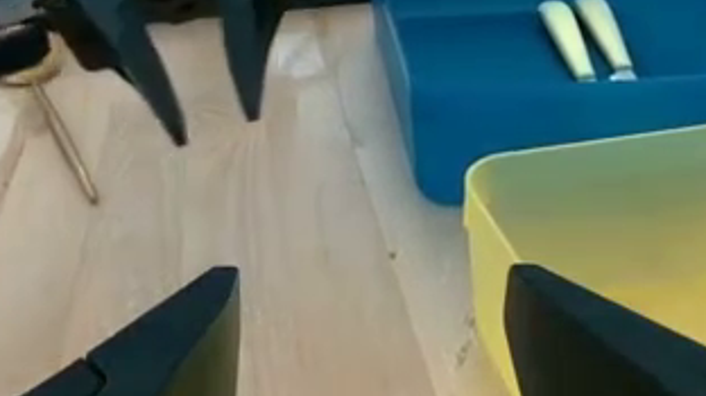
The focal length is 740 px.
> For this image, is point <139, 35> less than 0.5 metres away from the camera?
yes
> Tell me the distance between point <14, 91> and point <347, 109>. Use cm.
22.2 centimetres
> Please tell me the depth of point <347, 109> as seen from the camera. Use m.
0.440 metres
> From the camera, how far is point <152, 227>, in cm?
34.9 centimetres
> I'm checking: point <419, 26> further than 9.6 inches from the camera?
yes
